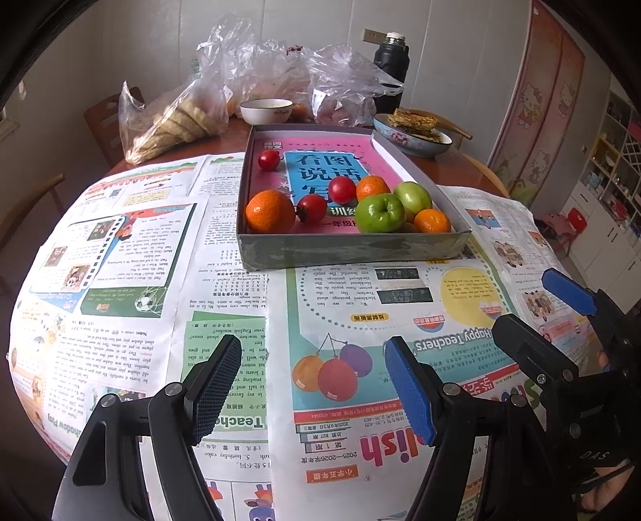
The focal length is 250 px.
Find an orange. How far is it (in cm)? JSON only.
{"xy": [270, 212], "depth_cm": 18.9}
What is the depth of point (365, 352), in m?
0.167
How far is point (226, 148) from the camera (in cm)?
38.2
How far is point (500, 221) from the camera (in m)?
0.318
